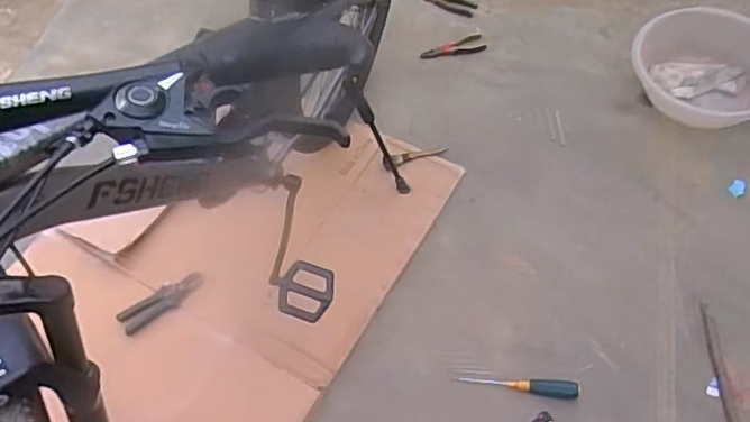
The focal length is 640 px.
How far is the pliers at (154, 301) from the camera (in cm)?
125.1
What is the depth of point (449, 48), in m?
1.61
